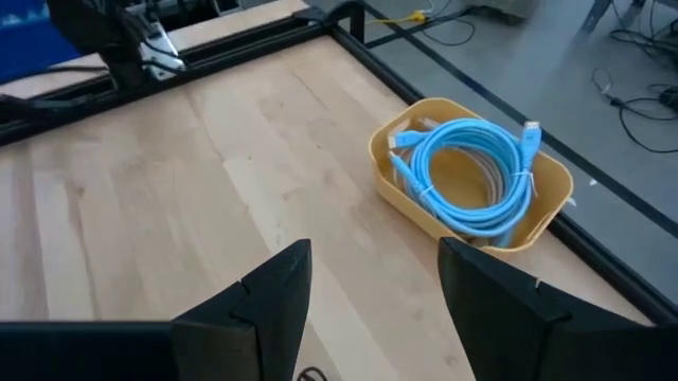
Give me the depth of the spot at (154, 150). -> About 1.6 feet from the camera.
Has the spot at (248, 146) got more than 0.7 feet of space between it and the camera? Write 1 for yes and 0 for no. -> 1
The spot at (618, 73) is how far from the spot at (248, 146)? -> About 7.9 feet, straight-line.
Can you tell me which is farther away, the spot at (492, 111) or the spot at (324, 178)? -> The spot at (492, 111) is more distant.
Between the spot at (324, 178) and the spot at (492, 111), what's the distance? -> It's about 5.3 feet.
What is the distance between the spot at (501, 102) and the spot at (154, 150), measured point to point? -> 6.0 feet or so.
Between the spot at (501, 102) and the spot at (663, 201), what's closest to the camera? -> The spot at (663, 201) is nearer the lens.
